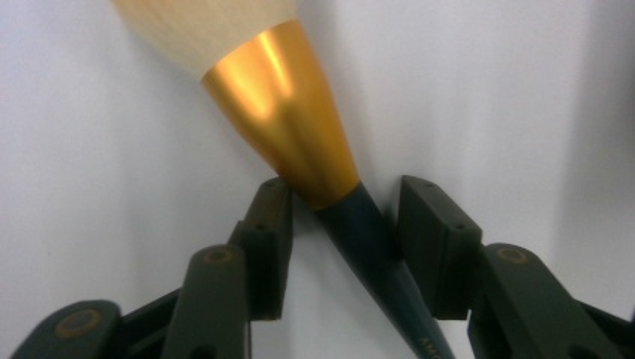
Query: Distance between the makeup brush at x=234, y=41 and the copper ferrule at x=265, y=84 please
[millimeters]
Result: About 12 millimeters.
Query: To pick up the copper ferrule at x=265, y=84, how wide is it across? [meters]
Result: About 0.023 meters.
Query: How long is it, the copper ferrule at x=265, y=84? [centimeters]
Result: About 4.3 centimeters.
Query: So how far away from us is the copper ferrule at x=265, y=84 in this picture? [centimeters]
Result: About 7.3 centimeters.
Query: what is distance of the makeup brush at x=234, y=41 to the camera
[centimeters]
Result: About 7.3 centimeters.
